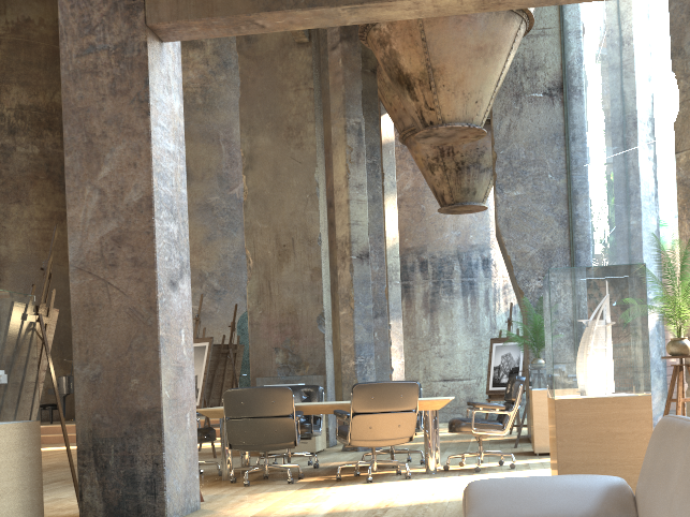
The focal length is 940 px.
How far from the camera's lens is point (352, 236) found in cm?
1236

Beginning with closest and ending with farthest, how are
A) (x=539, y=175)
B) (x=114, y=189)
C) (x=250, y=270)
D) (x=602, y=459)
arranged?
(x=602, y=459), (x=114, y=189), (x=539, y=175), (x=250, y=270)

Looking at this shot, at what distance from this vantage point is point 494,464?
9.26 meters

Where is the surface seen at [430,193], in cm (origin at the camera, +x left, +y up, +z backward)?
(-177, 132, -1974)

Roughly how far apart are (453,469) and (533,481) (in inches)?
235

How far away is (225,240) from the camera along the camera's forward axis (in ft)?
67.7

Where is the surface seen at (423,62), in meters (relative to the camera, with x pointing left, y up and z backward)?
(-0.85, 2.10, -10.55)

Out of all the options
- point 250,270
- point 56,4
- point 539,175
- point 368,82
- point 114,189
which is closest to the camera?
point 114,189

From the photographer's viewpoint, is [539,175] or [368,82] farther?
[368,82]

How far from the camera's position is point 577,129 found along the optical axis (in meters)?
25.5

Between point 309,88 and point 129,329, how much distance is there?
7899 mm

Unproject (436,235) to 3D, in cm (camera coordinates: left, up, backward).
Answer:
(-188, 46, -1961)

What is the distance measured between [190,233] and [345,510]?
1467 centimetres

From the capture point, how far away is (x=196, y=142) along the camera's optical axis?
20789 millimetres

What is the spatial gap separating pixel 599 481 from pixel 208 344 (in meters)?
8.91

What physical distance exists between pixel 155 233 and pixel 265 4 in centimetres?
166

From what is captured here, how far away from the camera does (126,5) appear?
660 centimetres

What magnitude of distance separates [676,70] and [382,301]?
5.53m

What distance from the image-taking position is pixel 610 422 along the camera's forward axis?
5761 mm

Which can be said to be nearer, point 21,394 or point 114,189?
point 114,189

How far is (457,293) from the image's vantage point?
19.5 metres

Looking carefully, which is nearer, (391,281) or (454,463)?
(454,463)

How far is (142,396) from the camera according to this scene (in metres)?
6.25
